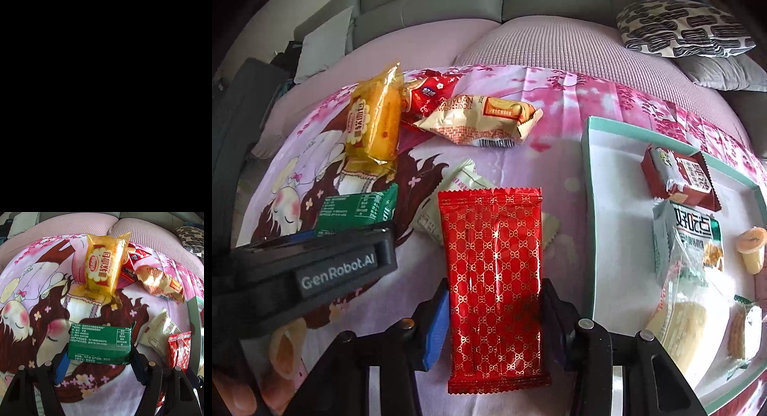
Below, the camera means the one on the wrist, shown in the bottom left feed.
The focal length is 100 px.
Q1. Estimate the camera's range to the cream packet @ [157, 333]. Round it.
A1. 11 centimetres

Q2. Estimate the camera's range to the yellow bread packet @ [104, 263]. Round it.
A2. 10 centimetres

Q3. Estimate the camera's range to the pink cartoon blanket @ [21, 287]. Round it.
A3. 13 centimetres

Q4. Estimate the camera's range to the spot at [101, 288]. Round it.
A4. 11 centimetres

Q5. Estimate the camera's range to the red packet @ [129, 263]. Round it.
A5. 13 centimetres

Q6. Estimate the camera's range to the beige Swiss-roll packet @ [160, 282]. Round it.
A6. 13 centimetres

